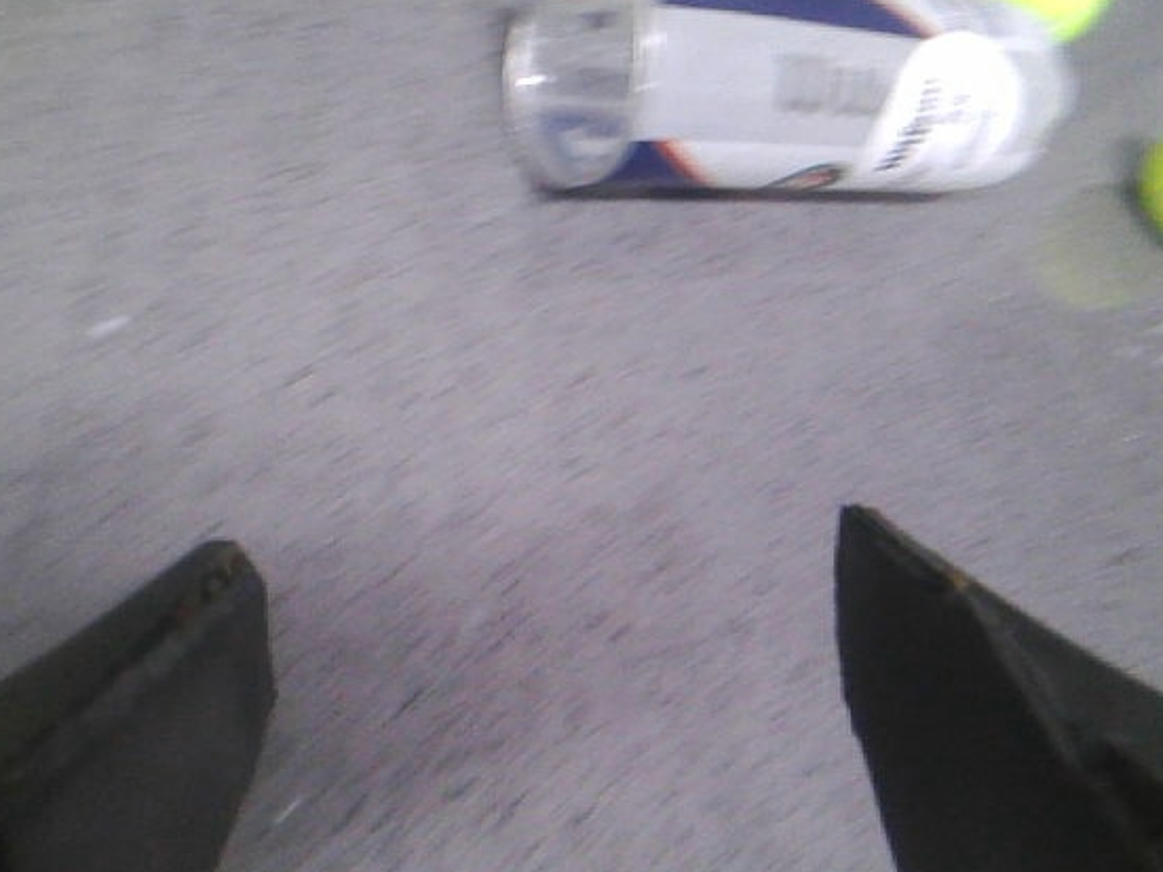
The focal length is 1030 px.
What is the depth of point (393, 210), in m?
0.31
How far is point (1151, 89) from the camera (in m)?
0.58
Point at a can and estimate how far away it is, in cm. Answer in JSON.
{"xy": [668, 64], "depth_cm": 29.4}
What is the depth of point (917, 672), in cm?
9.7
